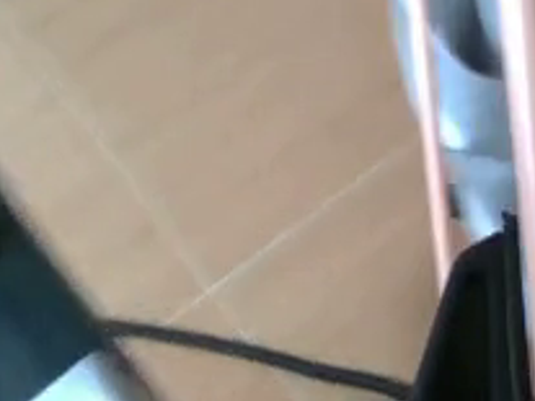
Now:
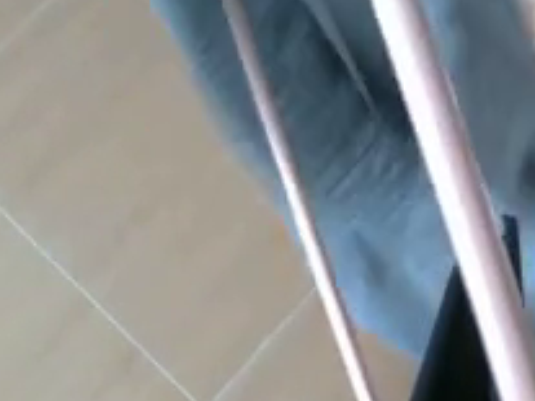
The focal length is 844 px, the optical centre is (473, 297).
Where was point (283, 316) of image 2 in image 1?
[305, 214]
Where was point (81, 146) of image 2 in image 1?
[141, 31]
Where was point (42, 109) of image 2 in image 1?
out of view
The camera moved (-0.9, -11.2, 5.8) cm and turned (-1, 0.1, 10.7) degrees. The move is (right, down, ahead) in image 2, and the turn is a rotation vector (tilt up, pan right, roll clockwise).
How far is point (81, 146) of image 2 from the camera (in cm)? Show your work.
Same point in image 1: (141, 31)
Lens distortion: small
With the camera's turn undone = (141, 31) rotated by (1, -0.1, -10.7) degrees = (92, 82)
Parallax in y = 82 - 146 = -64 px
Pixels from centre = 82 - 297 = -215 px
Depth = (focal length * move down - pixels from centre * move ahead) / parallax = (844 * (-11.2) - (-215) * 5.8) / (-64) = (-9452.8 - (-1247)) / (-64) = -8205.8 / (-64) = 128.2 cm
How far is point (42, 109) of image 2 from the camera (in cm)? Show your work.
Same point in image 1: out of view, so can't triangulate
Depth ~ 133.3 cm
